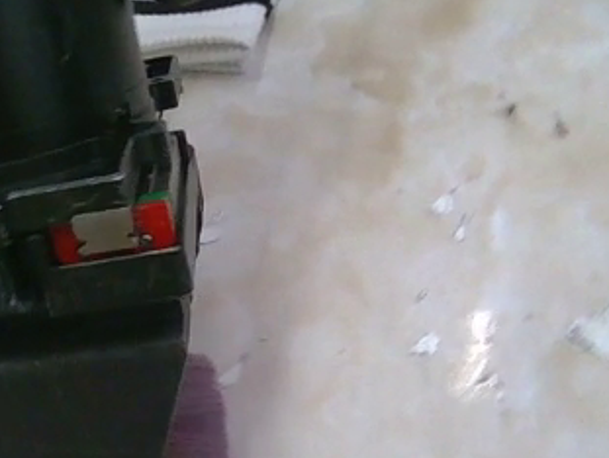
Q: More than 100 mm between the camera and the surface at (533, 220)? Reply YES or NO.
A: YES.
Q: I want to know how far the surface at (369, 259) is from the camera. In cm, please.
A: About 23.4 cm.
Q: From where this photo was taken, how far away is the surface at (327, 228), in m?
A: About 0.243 m.
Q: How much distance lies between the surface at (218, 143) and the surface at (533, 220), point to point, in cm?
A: About 10.6 cm.
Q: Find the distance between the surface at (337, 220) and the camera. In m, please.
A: About 0.244 m.
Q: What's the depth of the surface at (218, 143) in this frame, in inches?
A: About 10.7 in.
